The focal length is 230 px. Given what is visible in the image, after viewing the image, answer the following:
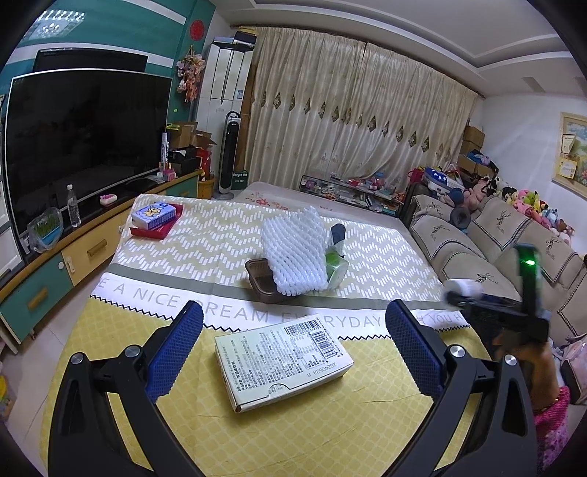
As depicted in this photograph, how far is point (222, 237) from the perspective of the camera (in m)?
0.380

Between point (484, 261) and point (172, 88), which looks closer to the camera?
point (484, 261)

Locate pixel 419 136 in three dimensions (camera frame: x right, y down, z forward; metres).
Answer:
(1.634, -1.340, 2.318)

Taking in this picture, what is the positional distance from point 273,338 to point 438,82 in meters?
3.294

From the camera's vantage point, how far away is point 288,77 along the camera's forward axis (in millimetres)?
2231

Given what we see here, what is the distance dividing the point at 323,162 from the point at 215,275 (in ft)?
8.931

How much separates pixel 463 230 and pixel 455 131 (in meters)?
1.429

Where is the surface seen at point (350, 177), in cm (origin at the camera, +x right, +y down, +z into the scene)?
(74.2, -81.2, 272.8)

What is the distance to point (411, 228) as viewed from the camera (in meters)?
1.996

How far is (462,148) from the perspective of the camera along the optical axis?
218.0cm

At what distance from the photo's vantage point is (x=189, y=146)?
182.3cm

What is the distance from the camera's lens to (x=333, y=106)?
93.83 inches

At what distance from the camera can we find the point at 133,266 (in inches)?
10.48

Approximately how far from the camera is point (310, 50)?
2007 millimetres

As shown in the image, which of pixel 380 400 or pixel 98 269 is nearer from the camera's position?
pixel 380 400

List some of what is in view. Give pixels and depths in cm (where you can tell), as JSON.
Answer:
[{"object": "white foam net", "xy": [293, 253]}, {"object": "brown tray", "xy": [262, 280], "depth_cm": 27.9}, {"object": "sofa", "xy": [495, 242]}, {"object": "flat cardboard box", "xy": [282, 356], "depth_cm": 18.2}, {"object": "green-lidded cup", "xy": [335, 269], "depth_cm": 29.4}, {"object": "yellow tablecloth", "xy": [312, 433], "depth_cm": 14.3}]

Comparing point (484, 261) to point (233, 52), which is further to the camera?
point (233, 52)

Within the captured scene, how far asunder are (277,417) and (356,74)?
9.905 ft
